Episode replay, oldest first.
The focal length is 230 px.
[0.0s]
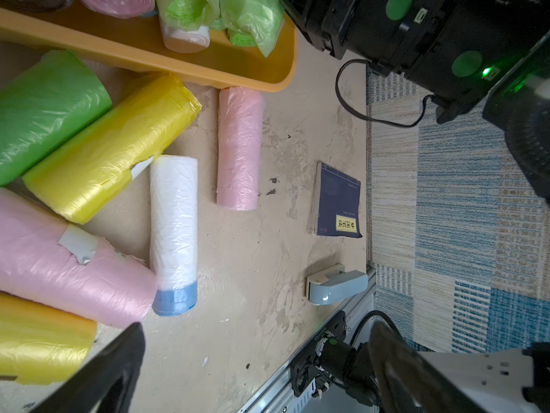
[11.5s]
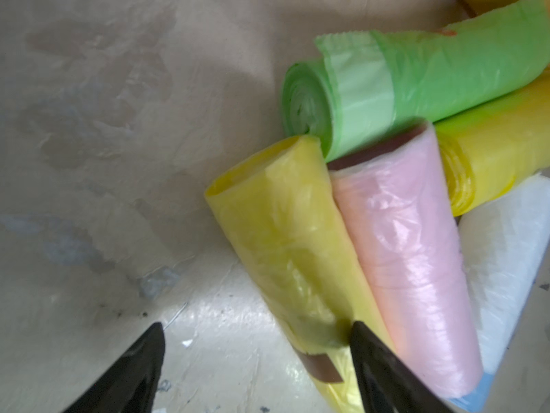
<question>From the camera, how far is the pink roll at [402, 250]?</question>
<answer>0.101 m</answer>
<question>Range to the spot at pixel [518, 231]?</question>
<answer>0.159 m</answer>
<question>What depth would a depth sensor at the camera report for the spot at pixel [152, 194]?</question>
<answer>0.093 m</answer>
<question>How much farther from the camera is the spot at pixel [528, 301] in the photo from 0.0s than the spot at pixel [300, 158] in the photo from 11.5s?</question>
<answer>0.432 m</answer>
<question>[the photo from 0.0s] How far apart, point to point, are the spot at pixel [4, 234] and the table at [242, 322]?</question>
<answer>0.279 m</answer>
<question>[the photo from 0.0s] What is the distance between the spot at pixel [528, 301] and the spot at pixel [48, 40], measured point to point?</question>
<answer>0.793 m</answer>
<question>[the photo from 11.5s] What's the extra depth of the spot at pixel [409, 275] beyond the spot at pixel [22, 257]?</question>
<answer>0.027 m</answer>
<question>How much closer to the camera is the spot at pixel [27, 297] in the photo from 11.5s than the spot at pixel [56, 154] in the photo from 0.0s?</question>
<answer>0.066 m</answer>
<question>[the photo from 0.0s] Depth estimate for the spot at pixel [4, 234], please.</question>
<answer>0.123 m</answer>
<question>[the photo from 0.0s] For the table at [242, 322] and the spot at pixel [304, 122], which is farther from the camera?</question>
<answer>the spot at pixel [304, 122]</answer>
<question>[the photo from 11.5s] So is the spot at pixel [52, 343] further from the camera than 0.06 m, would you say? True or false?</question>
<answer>true</answer>
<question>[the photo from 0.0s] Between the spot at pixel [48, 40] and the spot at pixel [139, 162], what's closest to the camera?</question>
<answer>the spot at pixel [48, 40]</answer>
